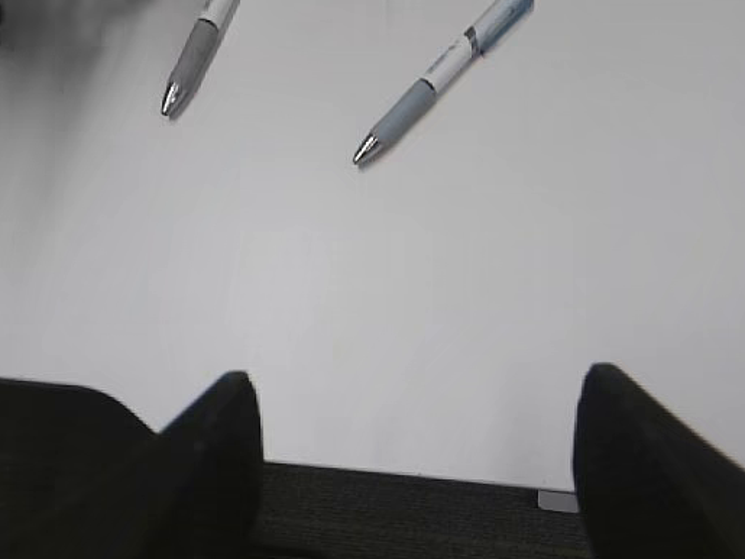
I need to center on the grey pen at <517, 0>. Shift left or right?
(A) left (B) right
(B) right
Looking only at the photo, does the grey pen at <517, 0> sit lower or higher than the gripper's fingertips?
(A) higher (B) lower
(A) higher
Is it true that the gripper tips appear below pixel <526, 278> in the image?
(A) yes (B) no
(A) yes
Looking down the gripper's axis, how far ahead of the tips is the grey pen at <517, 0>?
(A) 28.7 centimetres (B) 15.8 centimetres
(A) 28.7 centimetres
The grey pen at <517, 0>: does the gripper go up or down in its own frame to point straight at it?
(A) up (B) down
(A) up
